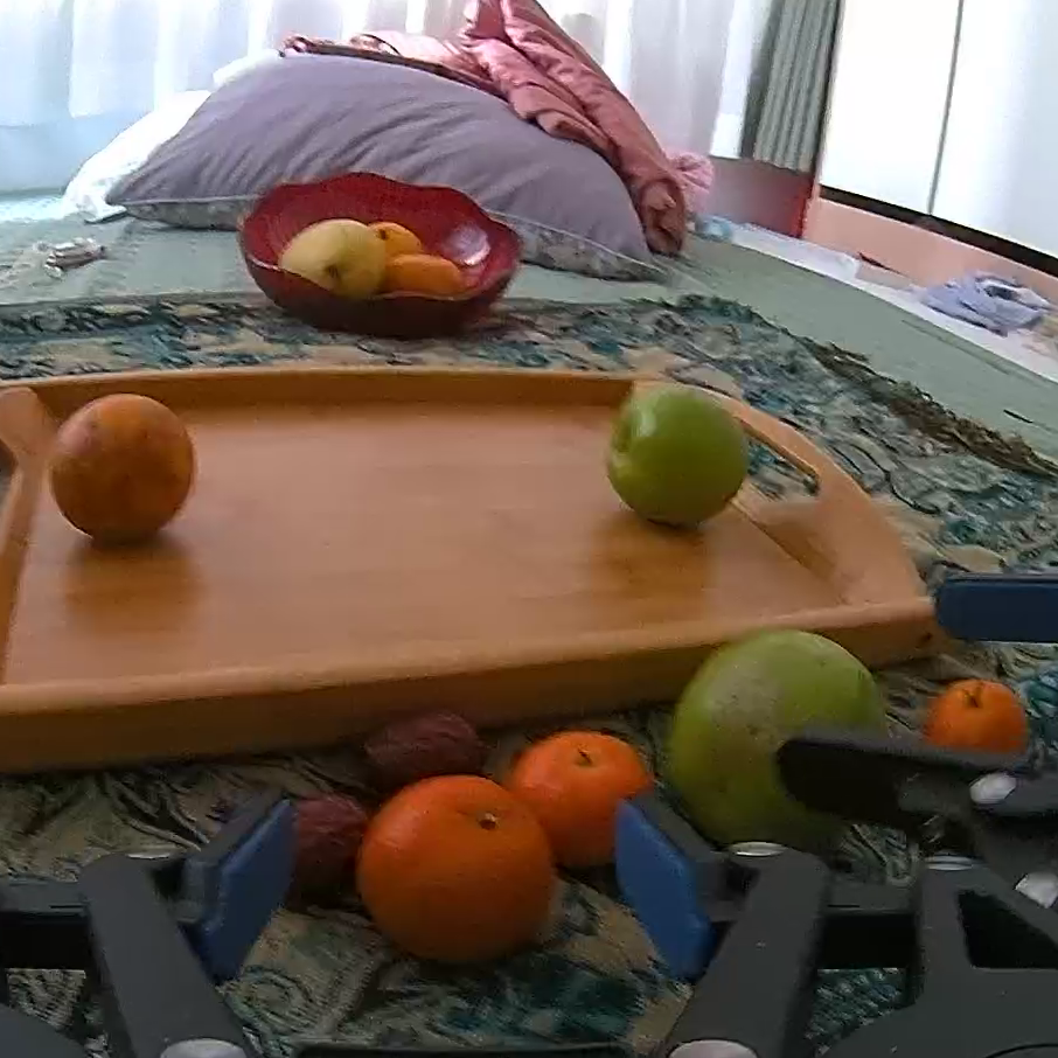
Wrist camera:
**Does the tangerine fit in 2.2 cm of space side to side?
A) Yes
B) No**
B

**camera to the tangerine distance pls
A) 8.5 cm
B) 62.7 cm
C) 16.6 cm
D) 32.2 cm**
C

**how far away is the tray from the camera in this shot
A) 34.0 cm
B) 21.7 cm**
B

**Calculate the distance from the tangerine at (457, 867) to the tray at (352, 668).
A) 24.6 cm
B) 12.9 cm
C) 6.8 cm
D) 46.9 cm**
C

